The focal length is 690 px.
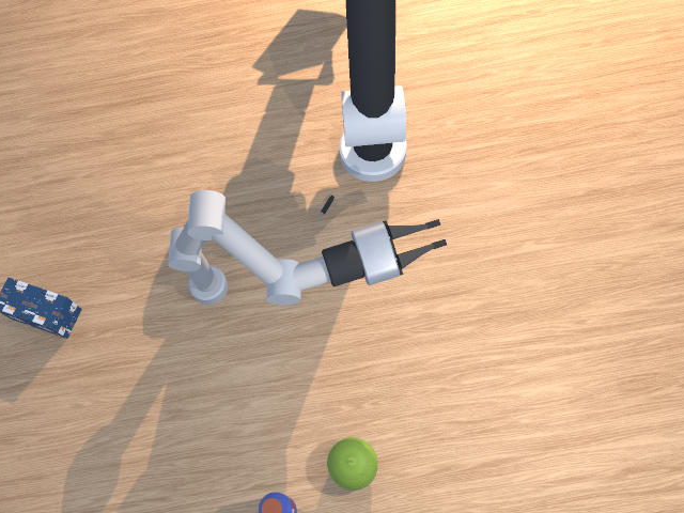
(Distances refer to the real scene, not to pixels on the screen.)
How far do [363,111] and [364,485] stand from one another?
2.082ft

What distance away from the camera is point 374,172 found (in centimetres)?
134.1

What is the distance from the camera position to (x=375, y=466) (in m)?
1.12

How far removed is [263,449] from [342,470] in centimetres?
16.3

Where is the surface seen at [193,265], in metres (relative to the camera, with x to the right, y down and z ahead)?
(-0.242, 0.015, 1.112)

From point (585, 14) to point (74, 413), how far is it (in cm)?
131.8

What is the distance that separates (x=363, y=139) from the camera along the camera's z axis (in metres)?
1.25

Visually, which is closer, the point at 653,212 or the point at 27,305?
the point at 27,305

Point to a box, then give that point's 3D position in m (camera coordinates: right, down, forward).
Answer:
(37, 308), at (-0.551, 0.094, 1.218)

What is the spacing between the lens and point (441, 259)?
1.31m

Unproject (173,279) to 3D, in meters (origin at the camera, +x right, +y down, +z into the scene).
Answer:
(-0.325, 0.044, 1.310)

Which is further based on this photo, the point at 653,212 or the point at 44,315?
the point at 653,212

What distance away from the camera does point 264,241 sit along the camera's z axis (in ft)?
4.38

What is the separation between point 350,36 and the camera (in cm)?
110.8

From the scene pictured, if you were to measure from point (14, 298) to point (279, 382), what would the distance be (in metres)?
0.51

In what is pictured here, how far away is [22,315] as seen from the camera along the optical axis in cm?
121.4

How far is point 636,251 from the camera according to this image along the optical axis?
1.30m
